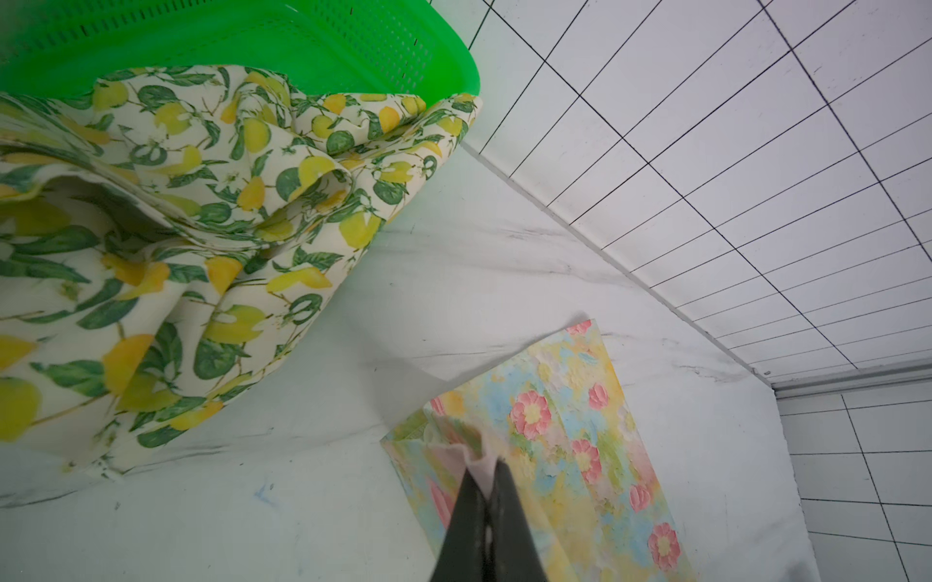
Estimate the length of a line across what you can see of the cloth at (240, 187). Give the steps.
Physical span ≈ 19.9 cm
Edge pixels: (240, 66), (240, 394)
Span in pixels = 394 - 66 = 328 px
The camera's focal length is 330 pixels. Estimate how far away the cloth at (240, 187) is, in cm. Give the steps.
Depth = focal length × physical span / span in pixels = 330 × 19.9 / 328 = 20.0 cm
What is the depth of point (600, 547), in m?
0.328
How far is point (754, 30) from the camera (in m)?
0.321
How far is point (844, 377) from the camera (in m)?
0.663
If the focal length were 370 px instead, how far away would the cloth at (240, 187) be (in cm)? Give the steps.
Depth = focal length × physical span / span in pixels = 370 × 19.9 / 328 = 22.4 cm
